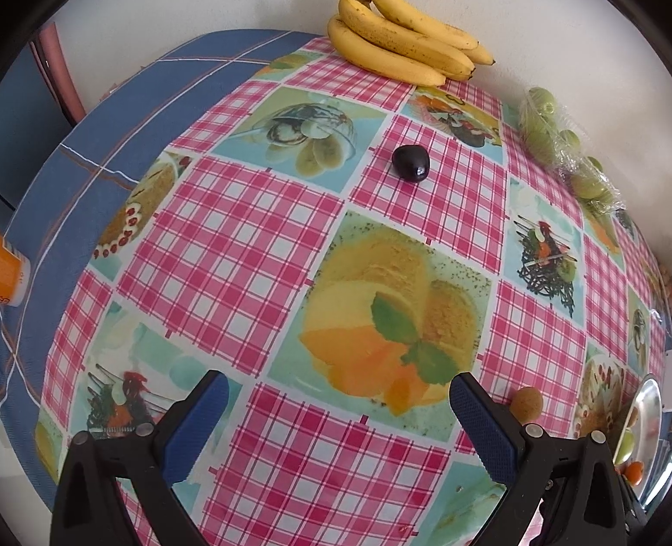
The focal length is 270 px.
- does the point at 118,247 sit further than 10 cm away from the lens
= yes
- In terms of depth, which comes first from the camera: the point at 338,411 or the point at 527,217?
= point at 338,411
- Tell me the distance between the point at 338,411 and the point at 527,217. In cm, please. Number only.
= 23
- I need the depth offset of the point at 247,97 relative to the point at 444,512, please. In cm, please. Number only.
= 11
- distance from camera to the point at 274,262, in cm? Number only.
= 16
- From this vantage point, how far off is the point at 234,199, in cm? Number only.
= 17
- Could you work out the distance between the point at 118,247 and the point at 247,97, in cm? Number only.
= 19
